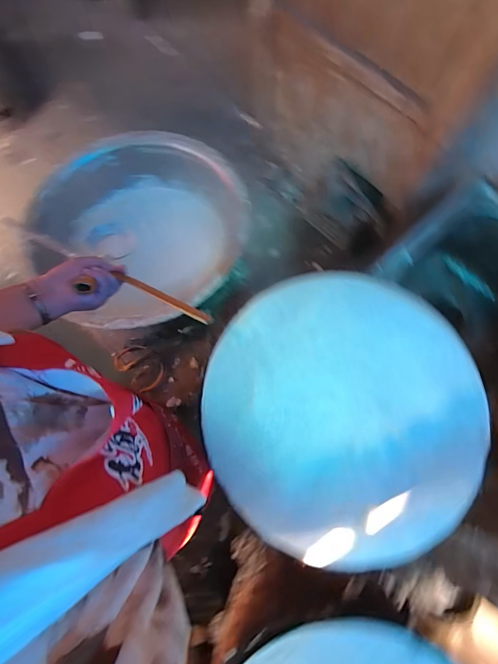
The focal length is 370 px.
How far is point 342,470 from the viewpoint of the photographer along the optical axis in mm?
474

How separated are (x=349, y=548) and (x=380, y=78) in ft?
3.689

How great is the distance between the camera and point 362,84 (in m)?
1.043

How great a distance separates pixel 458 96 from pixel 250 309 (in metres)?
0.854

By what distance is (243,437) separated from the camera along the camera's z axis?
497mm

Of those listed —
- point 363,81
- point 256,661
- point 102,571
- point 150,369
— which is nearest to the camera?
point 102,571

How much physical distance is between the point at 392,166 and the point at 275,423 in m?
1.078

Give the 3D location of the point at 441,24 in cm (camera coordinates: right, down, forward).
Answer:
(43.4, -69.1, 82.6)

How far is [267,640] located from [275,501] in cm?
15.8

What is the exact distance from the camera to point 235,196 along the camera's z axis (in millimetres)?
827

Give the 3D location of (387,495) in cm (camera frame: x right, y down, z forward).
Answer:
(17.4, 20.5, 46.0)

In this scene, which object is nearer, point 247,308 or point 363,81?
point 247,308

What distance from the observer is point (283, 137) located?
1.562 m

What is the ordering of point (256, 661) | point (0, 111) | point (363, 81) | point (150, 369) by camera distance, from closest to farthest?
point (256, 661)
point (150, 369)
point (363, 81)
point (0, 111)

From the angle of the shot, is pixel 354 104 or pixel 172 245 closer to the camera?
pixel 172 245

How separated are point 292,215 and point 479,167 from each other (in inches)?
32.43

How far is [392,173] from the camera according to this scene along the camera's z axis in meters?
1.236

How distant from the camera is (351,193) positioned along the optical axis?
50.72 inches

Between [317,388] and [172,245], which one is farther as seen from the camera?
[172,245]

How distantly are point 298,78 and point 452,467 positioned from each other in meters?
1.308

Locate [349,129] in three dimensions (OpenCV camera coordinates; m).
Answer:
(0.331, -0.669, 1.210)

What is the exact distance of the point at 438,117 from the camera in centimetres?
101.2

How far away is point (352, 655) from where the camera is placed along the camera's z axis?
43.3 cm
